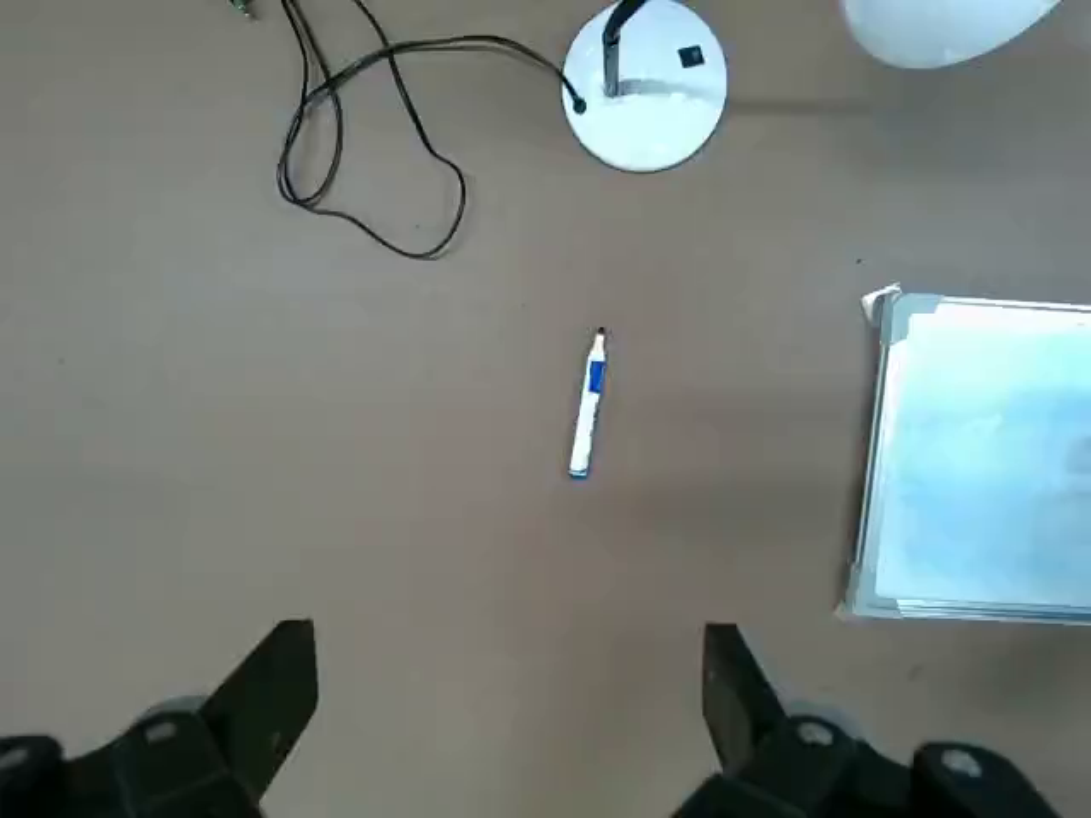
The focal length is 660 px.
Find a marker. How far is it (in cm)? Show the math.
Location: (585, 403)
Endpoints: (577, 478), (602, 327)
Size in the image = √((602 − 577)² + (478 − 327)²) = 153 px
Actual size ≈ 13.8 cm
Depth = focal length × actual size / size in the image = 660 × 13.8 / 153 = 59.5 cm
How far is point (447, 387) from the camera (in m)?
0.599
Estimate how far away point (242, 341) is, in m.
0.594
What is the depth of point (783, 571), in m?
0.619
